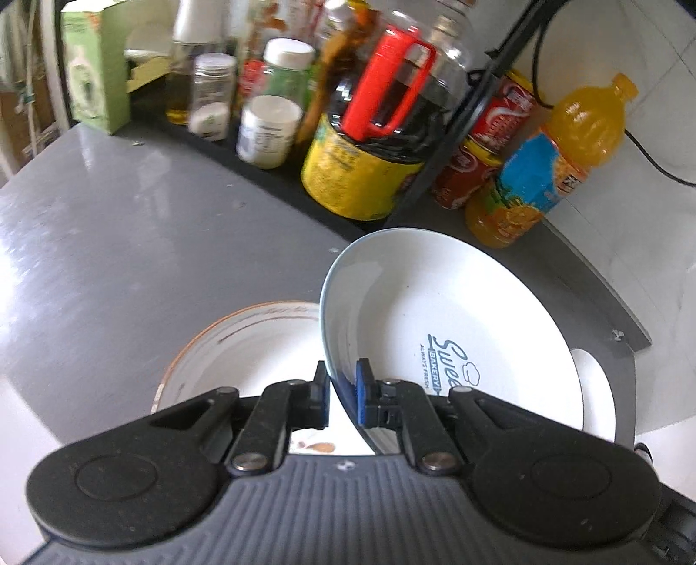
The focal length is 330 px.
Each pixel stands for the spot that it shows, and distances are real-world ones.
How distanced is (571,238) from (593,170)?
0.400ft

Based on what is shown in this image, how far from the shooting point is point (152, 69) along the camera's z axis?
29.7cm

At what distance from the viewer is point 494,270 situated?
7.72 inches

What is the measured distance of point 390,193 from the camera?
265mm

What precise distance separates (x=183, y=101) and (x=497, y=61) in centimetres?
30.4

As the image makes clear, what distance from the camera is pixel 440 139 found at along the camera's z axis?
22.2 cm

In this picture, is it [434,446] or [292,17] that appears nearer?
[434,446]

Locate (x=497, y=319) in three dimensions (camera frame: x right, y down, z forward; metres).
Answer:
(0.101, 0.019, 0.196)

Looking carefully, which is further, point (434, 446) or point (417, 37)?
point (417, 37)

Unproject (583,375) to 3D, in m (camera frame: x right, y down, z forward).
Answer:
(0.317, 0.113, 0.331)

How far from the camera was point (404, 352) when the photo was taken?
170 millimetres

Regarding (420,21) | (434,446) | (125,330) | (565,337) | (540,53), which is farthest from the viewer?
(565,337)

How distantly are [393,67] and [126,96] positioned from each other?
0.300m

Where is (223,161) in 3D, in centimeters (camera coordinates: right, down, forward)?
(-12.3, -13.1, 29.6)

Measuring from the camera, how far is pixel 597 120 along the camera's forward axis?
20.9cm

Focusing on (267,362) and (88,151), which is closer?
(267,362)

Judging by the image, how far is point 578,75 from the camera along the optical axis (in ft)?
0.764

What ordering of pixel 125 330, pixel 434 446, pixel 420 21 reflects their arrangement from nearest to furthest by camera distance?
1. pixel 434 446
2. pixel 420 21
3. pixel 125 330

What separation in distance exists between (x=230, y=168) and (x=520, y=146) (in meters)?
0.326

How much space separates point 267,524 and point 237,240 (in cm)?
25.6

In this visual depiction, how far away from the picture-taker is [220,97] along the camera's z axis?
262 millimetres

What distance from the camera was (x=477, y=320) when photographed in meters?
0.196

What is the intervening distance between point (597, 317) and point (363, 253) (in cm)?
50.2
